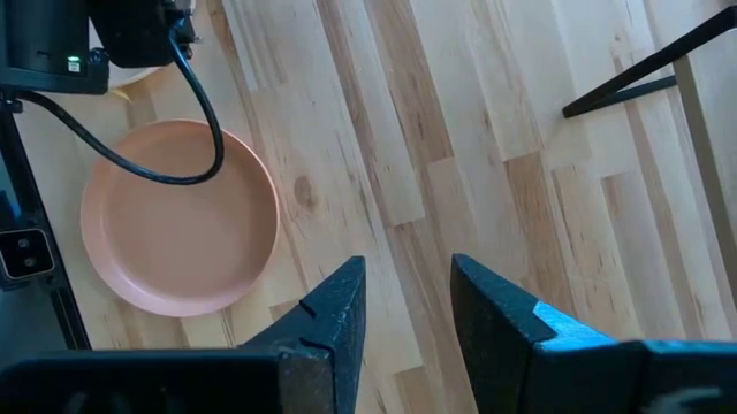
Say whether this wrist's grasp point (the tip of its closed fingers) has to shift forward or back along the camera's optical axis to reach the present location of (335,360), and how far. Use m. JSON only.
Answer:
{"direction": "back", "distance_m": 0.051}

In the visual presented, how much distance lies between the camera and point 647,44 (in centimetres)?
37.0

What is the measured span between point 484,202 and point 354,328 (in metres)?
0.321

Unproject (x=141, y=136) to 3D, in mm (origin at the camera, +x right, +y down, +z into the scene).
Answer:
(-223, -68, 352)

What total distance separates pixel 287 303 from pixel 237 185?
12.7cm

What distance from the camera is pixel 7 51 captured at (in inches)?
7.09

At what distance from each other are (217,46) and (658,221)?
476mm

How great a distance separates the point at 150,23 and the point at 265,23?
0.156 meters

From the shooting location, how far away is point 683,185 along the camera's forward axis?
0.376 m

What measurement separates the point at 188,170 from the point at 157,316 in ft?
0.493

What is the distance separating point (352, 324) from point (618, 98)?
0.410m

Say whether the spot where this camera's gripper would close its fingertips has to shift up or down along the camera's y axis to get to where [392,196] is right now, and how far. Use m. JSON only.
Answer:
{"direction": "up", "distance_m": 0.030}

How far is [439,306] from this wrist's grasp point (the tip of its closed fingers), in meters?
0.285

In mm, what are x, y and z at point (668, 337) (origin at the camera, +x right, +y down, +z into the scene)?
(304, 135, 383)

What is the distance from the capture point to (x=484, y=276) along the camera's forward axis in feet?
0.289

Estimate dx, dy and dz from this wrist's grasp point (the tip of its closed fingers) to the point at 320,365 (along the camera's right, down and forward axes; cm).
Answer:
(-1.8, 0.3, -5.9)

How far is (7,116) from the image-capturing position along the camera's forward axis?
359 millimetres

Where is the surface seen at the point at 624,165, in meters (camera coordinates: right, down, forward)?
(0.252, -0.044, 0.374)

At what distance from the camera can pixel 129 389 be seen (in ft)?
0.113

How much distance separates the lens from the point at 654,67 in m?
0.247

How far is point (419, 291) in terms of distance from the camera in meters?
0.376

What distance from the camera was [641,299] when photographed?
0.380 meters
